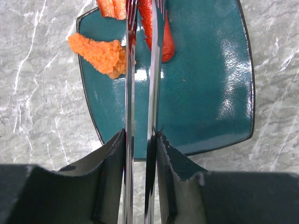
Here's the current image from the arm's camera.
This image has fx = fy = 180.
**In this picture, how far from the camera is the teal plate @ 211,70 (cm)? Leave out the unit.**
20.2

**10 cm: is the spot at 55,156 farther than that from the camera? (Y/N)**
Y

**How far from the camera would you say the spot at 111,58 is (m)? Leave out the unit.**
0.178

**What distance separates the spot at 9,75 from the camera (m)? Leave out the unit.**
0.243

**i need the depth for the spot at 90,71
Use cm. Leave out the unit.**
21.0

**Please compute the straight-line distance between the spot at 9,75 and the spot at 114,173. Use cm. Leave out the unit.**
24.3

